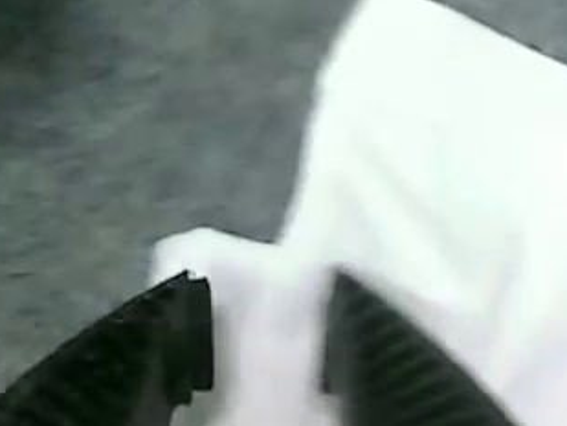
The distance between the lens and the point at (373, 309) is thirteen centimetres.
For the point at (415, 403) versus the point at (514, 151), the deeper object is the point at (514, 151).
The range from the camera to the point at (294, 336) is fourteen centimetres.
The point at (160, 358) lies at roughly twelve centimetres from the camera.
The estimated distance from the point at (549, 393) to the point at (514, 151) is four centimetres.
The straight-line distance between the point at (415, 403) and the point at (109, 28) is eight centimetres.
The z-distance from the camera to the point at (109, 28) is fourteen centimetres.
